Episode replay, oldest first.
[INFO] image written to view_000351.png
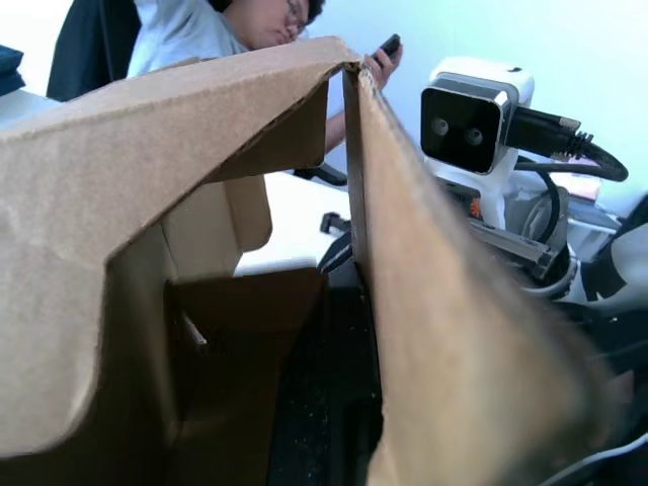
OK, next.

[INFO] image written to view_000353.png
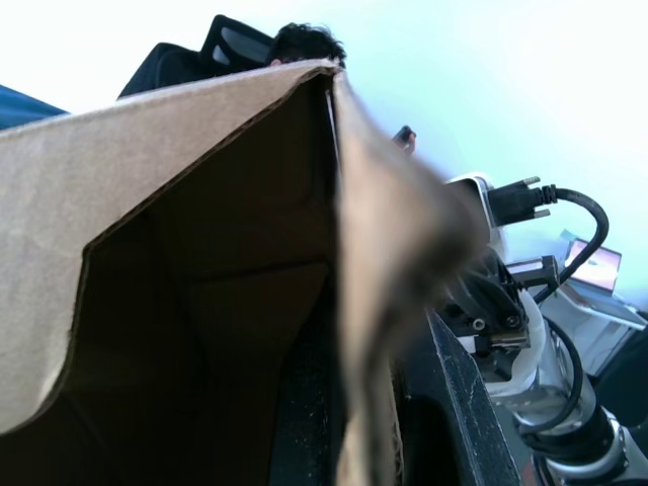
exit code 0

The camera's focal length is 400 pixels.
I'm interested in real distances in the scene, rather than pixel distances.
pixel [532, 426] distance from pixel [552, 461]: 4.5 centimeters.
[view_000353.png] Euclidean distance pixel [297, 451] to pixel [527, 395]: 25.0 centimeters.
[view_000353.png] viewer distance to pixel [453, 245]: 5.9 centimeters.
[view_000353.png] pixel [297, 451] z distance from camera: 5.8 centimeters.
